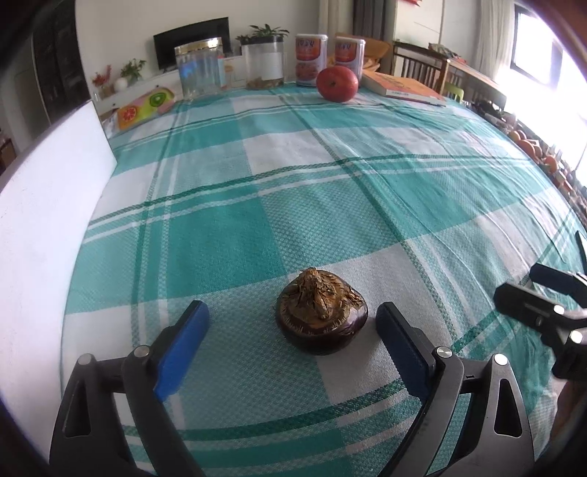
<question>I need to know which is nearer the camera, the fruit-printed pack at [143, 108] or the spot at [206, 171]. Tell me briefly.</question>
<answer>I'd say the spot at [206, 171].</answer>
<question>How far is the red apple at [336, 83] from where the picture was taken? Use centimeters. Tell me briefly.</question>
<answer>The red apple at [336, 83] sits about 28.3 cm away.</answer>
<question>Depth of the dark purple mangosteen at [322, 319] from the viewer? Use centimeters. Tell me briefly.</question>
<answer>8.6 cm from the camera.</answer>
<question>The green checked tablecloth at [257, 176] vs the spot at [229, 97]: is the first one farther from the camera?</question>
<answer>nope</answer>
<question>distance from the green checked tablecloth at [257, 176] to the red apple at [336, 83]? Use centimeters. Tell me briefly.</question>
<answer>About 23.8 cm, straight-line.</answer>
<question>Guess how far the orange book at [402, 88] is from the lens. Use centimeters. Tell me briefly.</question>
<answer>Roughly 36.3 cm.</answer>
